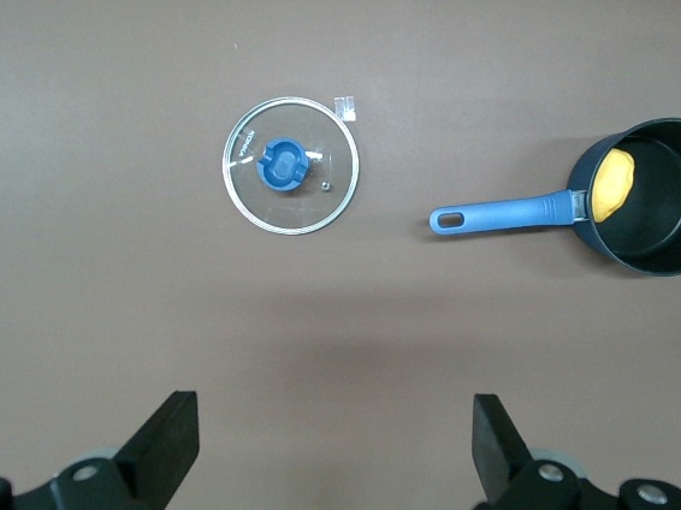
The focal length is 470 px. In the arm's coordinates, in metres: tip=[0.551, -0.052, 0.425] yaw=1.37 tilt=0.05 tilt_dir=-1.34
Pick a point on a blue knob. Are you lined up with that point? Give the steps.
Blue knob: at (284, 164)
Where the gripper would land: (376, 237)
Gap right in the image ≈ -0.104 m
Gap up in the image ≈ 0.093 m
Image right, in the arm's axes = (cos(yaw), sin(yaw)) = (cos(1.37), sin(1.37)) = (0.199, 0.980)
Image up, in the arm's axes = (-sin(yaw), cos(yaw)) = (-0.980, 0.199)
Move = gap right × image right + gap up × image up = -0.104 × (0.199, 0.980) + 0.093 × (-0.980, 0.199) = (-0.112, -0.083) m
Goal = tip + move = (0.551, -0.052) + (-0.112, -0.083) = (0.439, -0.135) m
Length of the move = √((-0.112)² + (-0.083)²) = 0.139 m
Lined up (within 0.02 m)? 0.139 ≥ 0.02, so no
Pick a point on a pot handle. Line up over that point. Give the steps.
Pot handle: at (554, 208)
Where the gripper would land: (376, 237)
Gap right in the image ≈ 0.194 m
Gap up in the image ≈ 0.040 m
Image right, in the arm's axes = (cos(yaw), sin(yaw)) = (cos(1.37), sin(1.37)) = (0.199, 0.980)
Image up, in the arm's axes = (-sin(yaw), cos(yaw)) = (-0.980, 0.199)
Move = gap right × image right + gap up × image up = 0.194 × (0.199, 0.980) + 0.040 × (-0.980, 0.199) = (-0.001, 0.198) m
Goal = tip + move = (0.551, -0.052) + (-0.001, 0.198) = (0.550, 0.146) m
Length of the move = √((-0.001)² + 0.198²) = 0.198 m
Lined up to begin with (within 0.02 m)? 0.198 ≥ 0.02, so no
